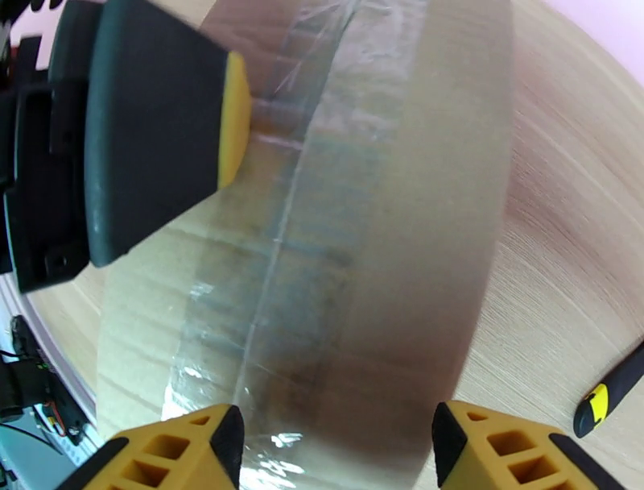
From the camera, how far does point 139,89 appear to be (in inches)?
2.10

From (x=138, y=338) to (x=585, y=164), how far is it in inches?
14.39

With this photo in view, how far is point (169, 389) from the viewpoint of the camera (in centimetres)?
10.7

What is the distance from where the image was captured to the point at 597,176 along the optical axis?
0.794 ft

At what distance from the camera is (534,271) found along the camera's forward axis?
9.66 inches

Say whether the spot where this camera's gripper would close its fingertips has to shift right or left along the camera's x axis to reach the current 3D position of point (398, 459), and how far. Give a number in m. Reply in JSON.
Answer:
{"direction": "right", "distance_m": 0.020}

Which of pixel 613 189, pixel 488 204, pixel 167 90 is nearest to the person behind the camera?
pixel 167 90

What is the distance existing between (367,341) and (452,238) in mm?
39

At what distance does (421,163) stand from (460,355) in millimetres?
59

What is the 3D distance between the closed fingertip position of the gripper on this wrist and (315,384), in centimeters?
1.4

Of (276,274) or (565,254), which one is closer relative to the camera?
(276,274)

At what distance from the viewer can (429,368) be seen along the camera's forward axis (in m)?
0.095

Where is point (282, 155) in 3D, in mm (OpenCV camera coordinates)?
(-15, -30, 102)

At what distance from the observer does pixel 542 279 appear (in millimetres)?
244

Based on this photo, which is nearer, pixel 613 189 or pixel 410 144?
pixel 410 144

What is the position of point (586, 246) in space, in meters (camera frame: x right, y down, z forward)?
(0.233, -0.005, 0.240)

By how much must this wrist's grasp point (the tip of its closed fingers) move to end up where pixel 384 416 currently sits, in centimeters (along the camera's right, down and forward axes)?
(1.4, 0.2, 0.6)

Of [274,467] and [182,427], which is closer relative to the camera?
[182,427]

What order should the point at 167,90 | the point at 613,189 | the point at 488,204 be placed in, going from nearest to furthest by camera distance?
1. the point at 167,90
2. the point at 488,204
3. the point at 613,189

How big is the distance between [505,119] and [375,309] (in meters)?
0.076

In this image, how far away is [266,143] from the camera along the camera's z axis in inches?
4.05

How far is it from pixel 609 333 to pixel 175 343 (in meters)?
0.353

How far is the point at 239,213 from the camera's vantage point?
0.338 feet

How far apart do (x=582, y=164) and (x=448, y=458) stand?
305mm

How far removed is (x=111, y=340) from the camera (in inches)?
4.44

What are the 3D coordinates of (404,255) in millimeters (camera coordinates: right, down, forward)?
(21, 1, 96)

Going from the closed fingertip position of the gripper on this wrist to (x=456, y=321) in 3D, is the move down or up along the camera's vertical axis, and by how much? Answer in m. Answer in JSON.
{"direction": "up", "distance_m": 0.028}
